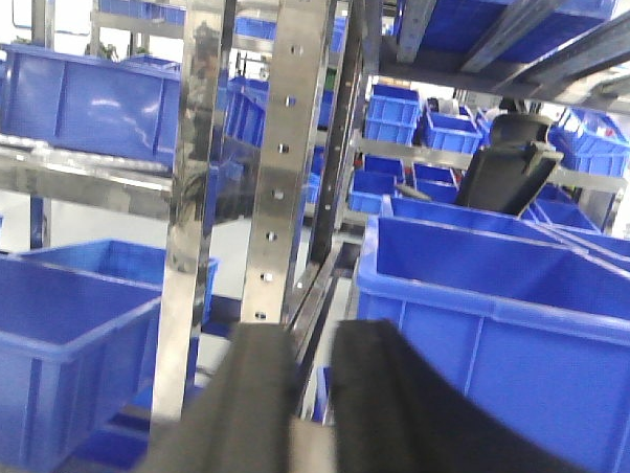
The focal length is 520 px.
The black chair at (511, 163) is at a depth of 2.10 metres.
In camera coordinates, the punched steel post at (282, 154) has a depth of 0.53 metres.
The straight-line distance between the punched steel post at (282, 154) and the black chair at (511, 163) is 1.78 metres.
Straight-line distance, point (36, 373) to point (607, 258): 0.86 metres.
